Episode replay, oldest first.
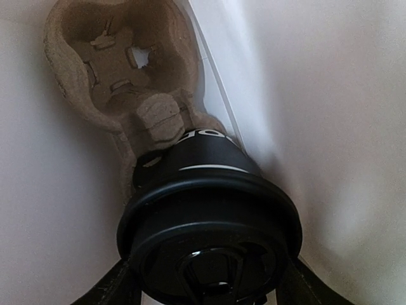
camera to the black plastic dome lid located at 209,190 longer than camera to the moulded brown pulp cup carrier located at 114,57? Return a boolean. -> False
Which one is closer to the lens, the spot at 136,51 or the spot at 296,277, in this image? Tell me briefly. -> The spot at 296,277, by the look of it.
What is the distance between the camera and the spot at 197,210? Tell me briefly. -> 68 mm from the camera.
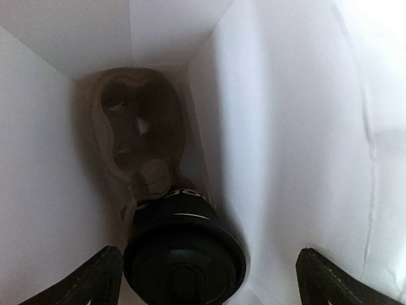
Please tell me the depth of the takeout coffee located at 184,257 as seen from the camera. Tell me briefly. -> 112 mm, roughly.
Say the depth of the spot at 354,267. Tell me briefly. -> About 64 mm.
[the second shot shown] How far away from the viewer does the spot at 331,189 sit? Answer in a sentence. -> The spot at 331,189 sits about 73 mm away.
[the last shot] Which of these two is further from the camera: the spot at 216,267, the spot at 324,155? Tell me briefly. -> Probably the spot at 216,267.
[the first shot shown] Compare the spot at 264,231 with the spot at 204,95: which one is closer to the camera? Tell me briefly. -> The spot at 264,231, by the look of it.
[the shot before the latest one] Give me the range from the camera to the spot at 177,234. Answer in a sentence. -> It's 64 mm away.
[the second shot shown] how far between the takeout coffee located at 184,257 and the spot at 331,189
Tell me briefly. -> Looks like 86 mm.
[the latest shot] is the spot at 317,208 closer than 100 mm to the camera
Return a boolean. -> True
